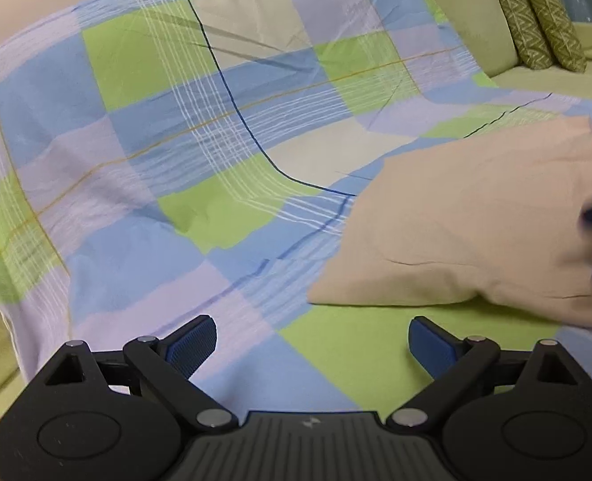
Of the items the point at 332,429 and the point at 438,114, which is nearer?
the point at 332,429

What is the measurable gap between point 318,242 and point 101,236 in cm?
27.1

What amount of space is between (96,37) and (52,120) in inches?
5.21

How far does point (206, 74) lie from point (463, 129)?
1.202ft

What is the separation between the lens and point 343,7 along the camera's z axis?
0.487m

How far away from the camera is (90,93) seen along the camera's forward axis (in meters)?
0.342

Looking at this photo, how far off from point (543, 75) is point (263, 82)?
0.815 meters

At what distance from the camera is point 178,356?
0.345 feet

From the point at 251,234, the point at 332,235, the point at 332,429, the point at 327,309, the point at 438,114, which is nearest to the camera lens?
the point at 332,429

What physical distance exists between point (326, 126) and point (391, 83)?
0.563ft

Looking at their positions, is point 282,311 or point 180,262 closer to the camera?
point 282,311

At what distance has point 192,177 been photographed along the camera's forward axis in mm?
416

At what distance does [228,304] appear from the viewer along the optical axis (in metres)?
0.255

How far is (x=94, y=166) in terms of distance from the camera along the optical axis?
1.156 ft

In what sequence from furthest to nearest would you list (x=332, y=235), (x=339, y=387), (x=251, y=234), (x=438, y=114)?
(x=438, y=114), (x=251, y=234), (x=332, y=235), (x=339, y=387)

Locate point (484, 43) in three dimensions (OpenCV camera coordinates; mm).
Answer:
(510, -548, 680)

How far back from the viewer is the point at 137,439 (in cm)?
5.0

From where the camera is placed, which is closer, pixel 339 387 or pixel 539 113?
pixel 339 387

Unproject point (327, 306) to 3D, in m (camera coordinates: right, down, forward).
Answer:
(0.021, 0.044, 0.219)

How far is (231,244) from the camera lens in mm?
332

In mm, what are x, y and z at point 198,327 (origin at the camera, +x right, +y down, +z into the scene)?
(-38, 34, 122)

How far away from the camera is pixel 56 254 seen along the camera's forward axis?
349mm

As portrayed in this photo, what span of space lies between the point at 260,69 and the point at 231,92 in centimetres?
6.3
